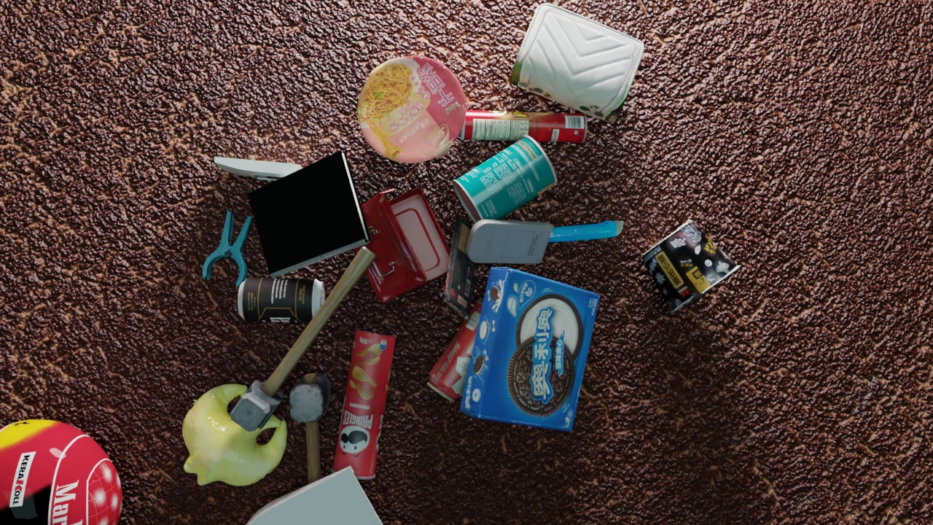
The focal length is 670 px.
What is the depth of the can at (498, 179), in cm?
111.8
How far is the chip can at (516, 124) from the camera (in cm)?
115.3
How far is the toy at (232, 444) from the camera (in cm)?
106.9
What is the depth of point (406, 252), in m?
1.031
